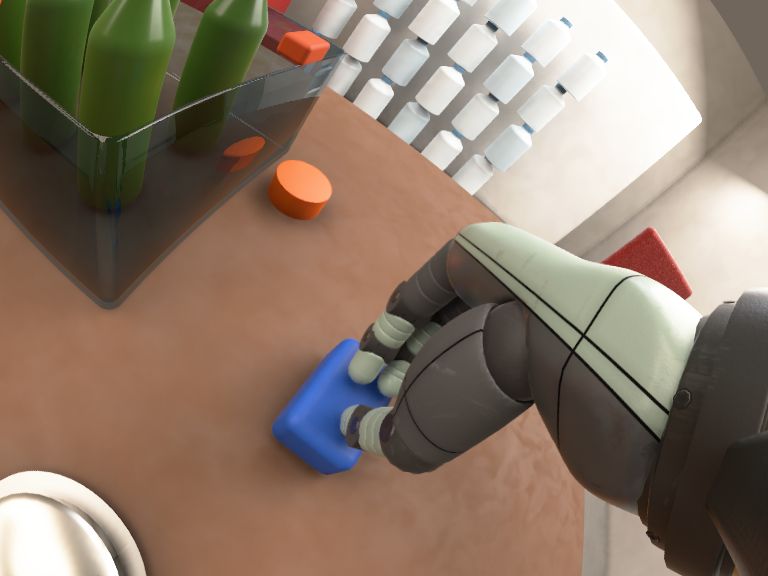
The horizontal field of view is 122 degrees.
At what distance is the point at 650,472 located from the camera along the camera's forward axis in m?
0.049

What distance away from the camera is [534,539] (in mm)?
264

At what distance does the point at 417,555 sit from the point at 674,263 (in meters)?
1.847

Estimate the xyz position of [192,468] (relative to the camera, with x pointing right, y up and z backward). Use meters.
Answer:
(-0.106, -0.100, -0.163)

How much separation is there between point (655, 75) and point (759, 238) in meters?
1.416

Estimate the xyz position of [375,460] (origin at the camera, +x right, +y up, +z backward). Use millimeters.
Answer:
(-6, -121, -232)

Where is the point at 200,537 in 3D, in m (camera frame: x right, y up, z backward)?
(-0.098, -0.134, -0.143)

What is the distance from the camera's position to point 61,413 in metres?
0.131

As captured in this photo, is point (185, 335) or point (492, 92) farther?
point (492, 92)

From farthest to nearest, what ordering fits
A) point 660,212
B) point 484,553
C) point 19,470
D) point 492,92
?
point 660,212 > point 492,92 > point 484,553 > point 19,470

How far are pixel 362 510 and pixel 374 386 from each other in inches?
3.38

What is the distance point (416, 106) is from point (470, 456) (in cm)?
238.3

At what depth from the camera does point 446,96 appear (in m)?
2.034

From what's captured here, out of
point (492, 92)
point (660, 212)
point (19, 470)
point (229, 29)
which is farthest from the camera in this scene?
point (660, 212)

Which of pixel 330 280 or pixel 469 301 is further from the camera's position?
pixel 330 280

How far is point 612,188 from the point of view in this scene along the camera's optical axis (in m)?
2.411

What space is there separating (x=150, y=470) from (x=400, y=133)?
248.5cm

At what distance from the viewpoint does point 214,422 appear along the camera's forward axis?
0.610ft

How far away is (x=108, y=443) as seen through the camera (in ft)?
0.464

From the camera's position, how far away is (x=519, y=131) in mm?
2072

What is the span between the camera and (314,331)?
26.4cm

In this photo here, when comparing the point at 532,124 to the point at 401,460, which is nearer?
the point at 401,460

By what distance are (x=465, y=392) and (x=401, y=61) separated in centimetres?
241.0
